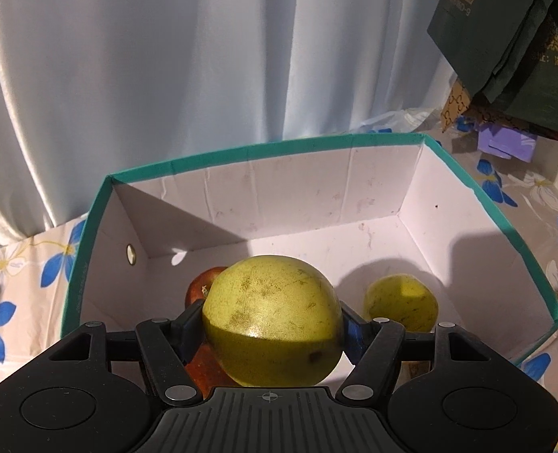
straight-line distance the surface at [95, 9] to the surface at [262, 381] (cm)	32.9
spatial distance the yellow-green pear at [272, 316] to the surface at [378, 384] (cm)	4.7
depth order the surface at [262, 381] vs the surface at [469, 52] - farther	surface at [469, 52]
